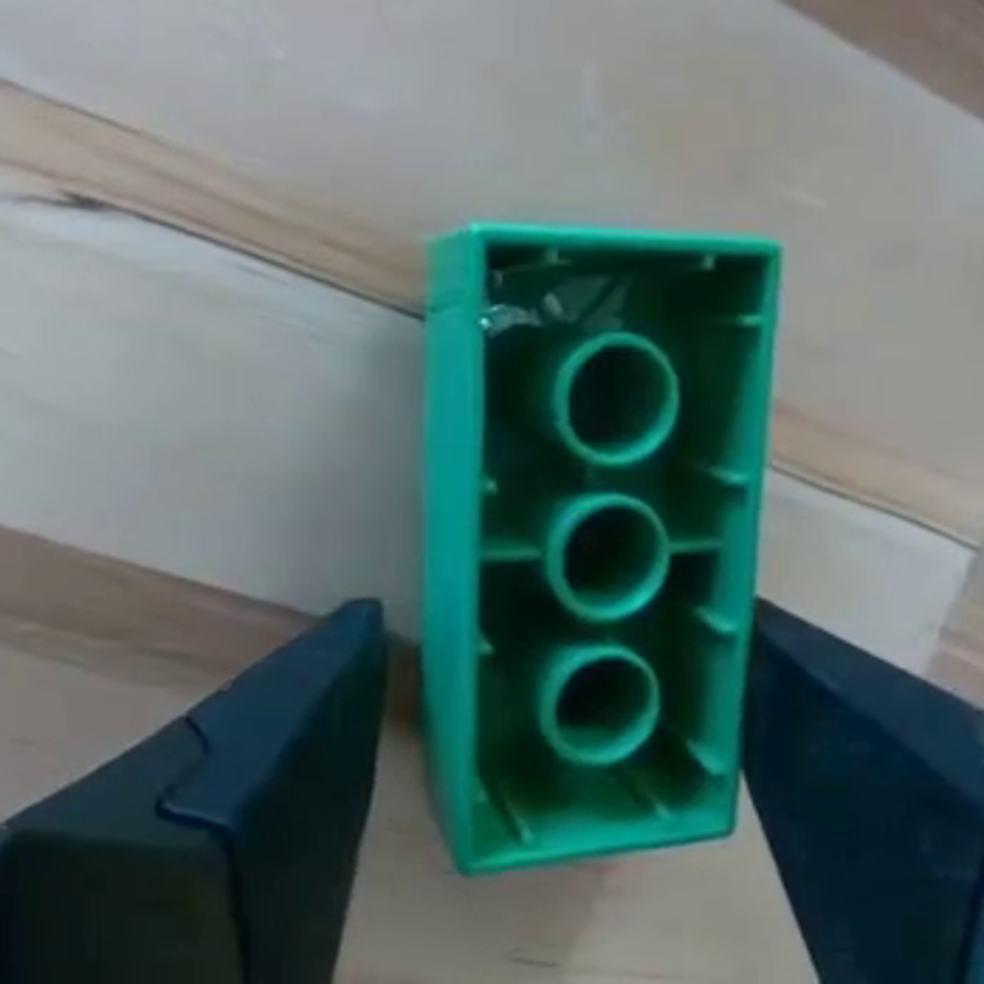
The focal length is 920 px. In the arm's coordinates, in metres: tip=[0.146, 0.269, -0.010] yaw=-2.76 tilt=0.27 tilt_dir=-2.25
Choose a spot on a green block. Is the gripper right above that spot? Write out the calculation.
Green block: pixel (604, 579)
Spot straight below the gripper: (563, 633)
Offset right in the picture ≈ 0.000 m
Offset up in the picture ≈ 0.011 m
Picture right, in the arm's axes = (cos(yaw), sin(yaw)) = (cos(-2.76), sin(-2.76)) = (-0.928, -0.372)
Picture up, in the arm's axes = (-sin(yaw), cos(yaw)) = (0.372, -0.928)
Move = offset right × picture right + offset up × picture up = 0.000 × (-0.928, -0.372) + 0.011 × (0.372, -0.928) = (0.004, -0.010) m
Goal = tip + move = (0.146, 0.269) + (0.004, -0.010) = (0.150, 0.259) m
Distance to move = √(0.004² + (-0.010)²) = 0.011 m
Lined up (within 0.02 m)? 0.011 < 0.02, so yes
